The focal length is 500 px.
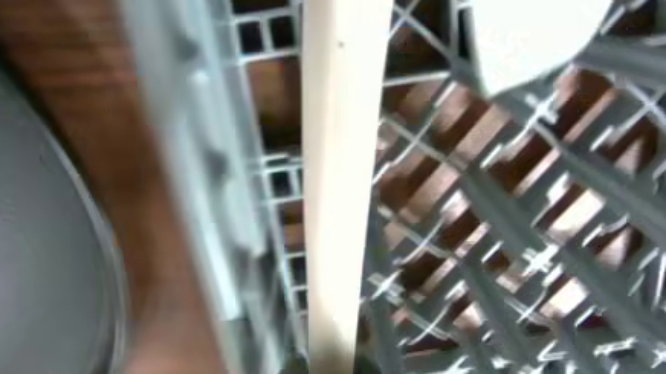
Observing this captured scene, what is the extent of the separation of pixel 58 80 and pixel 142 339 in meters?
0.15

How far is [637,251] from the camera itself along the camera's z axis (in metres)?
0.27

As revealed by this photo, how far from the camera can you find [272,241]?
247 mm

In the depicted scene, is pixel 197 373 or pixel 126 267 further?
pixel 197 373

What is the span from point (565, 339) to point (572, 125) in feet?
0.40

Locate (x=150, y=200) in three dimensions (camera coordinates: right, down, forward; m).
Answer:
(-0.095, 0.007, 0.257)

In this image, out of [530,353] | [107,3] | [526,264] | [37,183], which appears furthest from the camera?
[37,183]

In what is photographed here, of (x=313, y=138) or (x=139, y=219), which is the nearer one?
(x=313, y=138)

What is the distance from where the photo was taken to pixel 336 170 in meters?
0.07

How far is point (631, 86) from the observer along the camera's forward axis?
22.8 centimetres

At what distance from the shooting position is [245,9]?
215 millimetres

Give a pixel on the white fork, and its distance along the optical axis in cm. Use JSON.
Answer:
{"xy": [341, 159], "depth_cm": 6.7}

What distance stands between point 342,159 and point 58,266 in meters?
0.25

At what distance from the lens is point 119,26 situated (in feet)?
0.73

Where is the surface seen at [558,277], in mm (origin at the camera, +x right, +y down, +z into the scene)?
(130, 52, 285)

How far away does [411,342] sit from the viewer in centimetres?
28.1

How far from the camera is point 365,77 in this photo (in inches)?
2.46

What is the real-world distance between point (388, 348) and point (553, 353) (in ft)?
0.44
